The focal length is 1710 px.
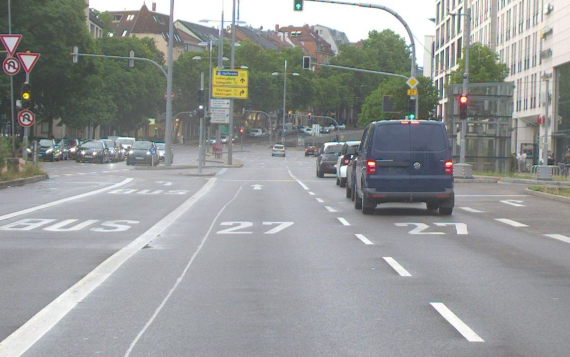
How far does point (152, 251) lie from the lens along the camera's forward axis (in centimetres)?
2287

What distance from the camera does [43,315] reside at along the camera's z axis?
1490 centimetres

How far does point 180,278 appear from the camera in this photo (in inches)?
736

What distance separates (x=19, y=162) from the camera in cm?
5772

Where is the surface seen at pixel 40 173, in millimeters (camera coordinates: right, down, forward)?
(-7944, -145, 55518)

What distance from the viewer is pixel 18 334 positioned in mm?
13373

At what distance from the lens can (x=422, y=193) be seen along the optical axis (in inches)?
1375

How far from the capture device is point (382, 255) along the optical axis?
2231cm

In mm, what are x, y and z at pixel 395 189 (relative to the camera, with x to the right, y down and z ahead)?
(2248, 214, 34970)

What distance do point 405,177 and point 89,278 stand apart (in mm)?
17227

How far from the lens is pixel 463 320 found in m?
14.9

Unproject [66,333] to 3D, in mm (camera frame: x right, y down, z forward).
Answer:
(-1745, 1225, 13651)

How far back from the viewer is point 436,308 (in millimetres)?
15833
